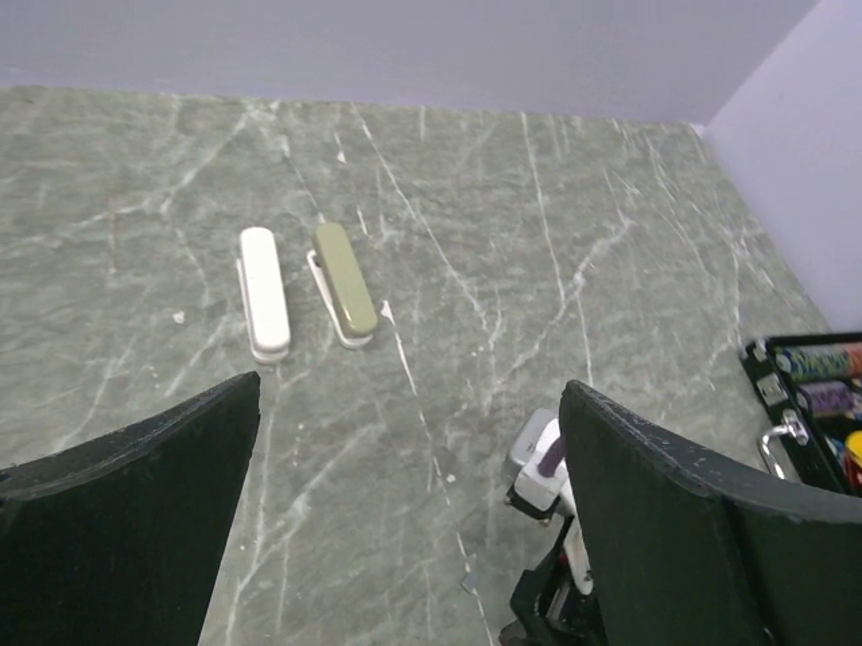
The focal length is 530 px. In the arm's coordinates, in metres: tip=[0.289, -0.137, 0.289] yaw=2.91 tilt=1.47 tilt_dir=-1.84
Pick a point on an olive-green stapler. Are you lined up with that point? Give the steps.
Olive-green stapler: at (346, 279)
Spot straight below the gripper: (297, 557)
Gap right in the picture: about 0.005 m
Gap up in the picture: about 0.211 m
Picture right, in the arm's axes = (cos(yaw), sin(yaw)) = (cos(2.91), sin(2.91)) = (-0.973, 0.230)
Picture up, in the arm's axes = (-sin(yaw), cos(yaw)) = (-0.230, -0.973)
Move = gap right * picture right + gap up * picture up = 0.005 * (-0.973, 0.230) + 0.211 * (-0.230, -0.973) = (-0.053, -0.204) m
New position = tip + move = (0.289, -0.137) + (-0.053, -0.204) = (0.236, -0.341) m
Length of the move = sqrt((-0.053)^2 + (-0.204)^2) = 0.211 m
Lined up (within 0.02 m)? 0.211 >= 0.02, so no
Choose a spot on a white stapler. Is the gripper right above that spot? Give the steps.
White stapler: at (264, 292)
Spot straight below the gripper: (297, 557)
Gap right in the picture: about -0.058 m
Gap up in the picture: about 0.181 m
Picture right, in the arm's axes = (cos(yaw), sin(yaw)) = (cos(2.91), sin(2.91)) = (-0.973, 0.230)
Picture up, in the arm's axes = (-sin(yaw), cos(yaw)) = (-0.230, -0.973)
Move = gap right * picture right + gap up * picture up = -0.058 * (-0.973, 0.230) + 0.181 * (-0.230, -0.973) = (0.015, -0.189) m
New position = tip + move = (0.289, -0.137) + (0.015, -0.189) = (0.304, -0.326) m
Length of the move = sqrt(0.015^2 + (-0.189)^2) = 0.190 m
Lined up (within 0.02 m)? 0.190 >= 0.02, so no
